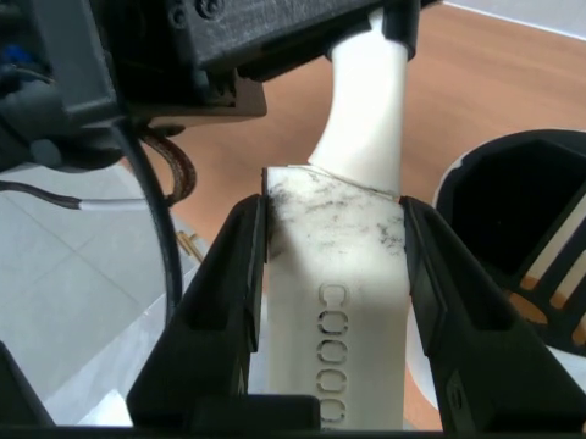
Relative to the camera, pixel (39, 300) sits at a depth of 104.7cm.
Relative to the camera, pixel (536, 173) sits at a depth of 24.2cm.
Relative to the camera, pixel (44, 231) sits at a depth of 97.5cm.
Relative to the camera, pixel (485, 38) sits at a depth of 67.5cm.
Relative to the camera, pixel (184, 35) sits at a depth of 13.4cm.
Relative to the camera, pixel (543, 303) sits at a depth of 19.9cm.
